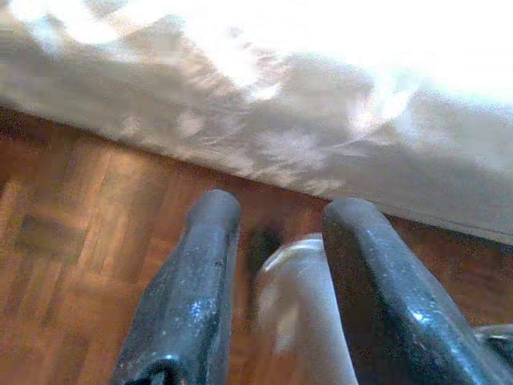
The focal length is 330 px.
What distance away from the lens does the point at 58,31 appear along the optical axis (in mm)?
253

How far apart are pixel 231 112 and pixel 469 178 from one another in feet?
0.74

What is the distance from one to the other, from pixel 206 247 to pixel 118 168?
670 mm

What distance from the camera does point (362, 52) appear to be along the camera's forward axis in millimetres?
243

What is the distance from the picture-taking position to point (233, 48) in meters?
0.24

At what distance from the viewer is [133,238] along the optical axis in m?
0.67

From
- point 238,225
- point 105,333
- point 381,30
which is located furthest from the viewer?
point 105,333

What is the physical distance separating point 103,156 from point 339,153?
545 millimetres

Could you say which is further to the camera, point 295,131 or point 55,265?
point 55,265

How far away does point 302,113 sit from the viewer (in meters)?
0.27

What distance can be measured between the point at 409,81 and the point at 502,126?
3.42 inches

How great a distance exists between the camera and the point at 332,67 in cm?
24.5

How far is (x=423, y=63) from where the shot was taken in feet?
0.80

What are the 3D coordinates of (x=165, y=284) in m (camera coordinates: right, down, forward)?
(-0.017, 0.017, 0.062)

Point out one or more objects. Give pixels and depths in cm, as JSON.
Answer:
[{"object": "wooden floor", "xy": [72, 232], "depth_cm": 67.1}]

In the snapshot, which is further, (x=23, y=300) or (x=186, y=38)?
(x=23, y=300)

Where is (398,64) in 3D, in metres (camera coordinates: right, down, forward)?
(0.109, -0.099, 0.245)

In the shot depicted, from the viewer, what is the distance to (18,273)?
2.197 ft
